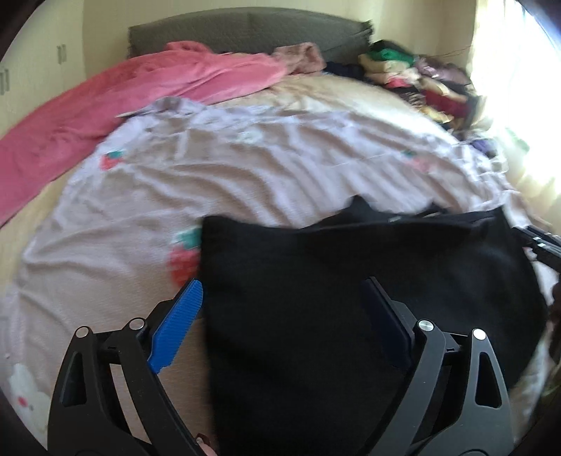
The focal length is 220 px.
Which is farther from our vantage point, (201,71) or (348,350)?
(201,71)

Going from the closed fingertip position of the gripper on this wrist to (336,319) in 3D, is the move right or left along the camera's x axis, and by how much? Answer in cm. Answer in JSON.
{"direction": "right", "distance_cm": 3.7}

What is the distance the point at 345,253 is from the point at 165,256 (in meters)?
0.152

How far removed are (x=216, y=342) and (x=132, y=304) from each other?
0.268 ft

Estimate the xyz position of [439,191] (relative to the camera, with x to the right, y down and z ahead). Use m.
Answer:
(0.258, -0.052, 0.279)

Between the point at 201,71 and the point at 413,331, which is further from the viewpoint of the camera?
the point at 201,71

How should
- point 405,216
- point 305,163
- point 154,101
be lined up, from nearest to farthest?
point 405,216 < point 305,163 < point 154,101

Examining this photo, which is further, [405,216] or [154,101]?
[154,101]

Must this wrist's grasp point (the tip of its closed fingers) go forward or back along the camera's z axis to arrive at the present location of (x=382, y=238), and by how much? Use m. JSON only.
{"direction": "forward", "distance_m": 0.037}

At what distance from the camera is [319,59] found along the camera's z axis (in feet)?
3.895

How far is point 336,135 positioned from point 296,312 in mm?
290

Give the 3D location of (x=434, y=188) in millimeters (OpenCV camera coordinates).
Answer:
(252, -57, 283)

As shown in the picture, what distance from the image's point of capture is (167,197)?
0.717 feet

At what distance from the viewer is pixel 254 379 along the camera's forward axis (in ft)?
0.328

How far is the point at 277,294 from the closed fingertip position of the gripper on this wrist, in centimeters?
1.6

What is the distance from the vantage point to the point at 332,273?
156 mm

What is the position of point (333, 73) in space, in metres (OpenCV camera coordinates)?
(0.407, -1.149, 1.323)

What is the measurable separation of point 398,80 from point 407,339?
171.2 cm

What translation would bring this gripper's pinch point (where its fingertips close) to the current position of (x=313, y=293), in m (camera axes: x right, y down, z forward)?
(0.024, 0.014, 0.012)

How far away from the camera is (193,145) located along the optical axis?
0.297 meters

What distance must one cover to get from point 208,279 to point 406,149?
41.9 centimetres

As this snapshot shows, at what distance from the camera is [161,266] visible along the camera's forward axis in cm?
16.1

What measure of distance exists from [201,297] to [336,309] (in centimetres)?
8.7

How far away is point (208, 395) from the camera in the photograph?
98 millimetres

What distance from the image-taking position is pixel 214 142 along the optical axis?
0.973 feet

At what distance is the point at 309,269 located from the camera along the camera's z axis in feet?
0.515

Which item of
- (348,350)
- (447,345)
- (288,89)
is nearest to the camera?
(447,345)
